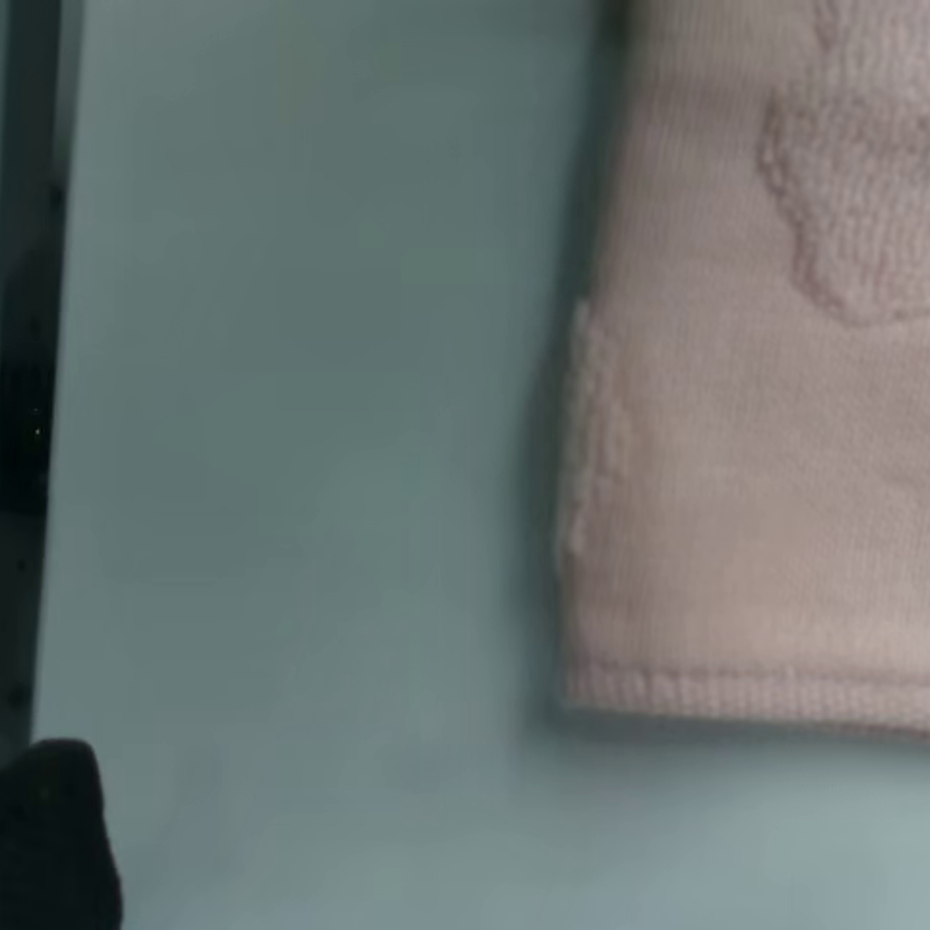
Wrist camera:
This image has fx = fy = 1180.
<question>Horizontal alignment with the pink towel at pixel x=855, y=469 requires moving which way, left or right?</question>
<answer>Right, I think.</answer>
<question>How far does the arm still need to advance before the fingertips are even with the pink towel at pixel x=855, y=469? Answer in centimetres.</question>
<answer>It's 4.7cm.</answer>
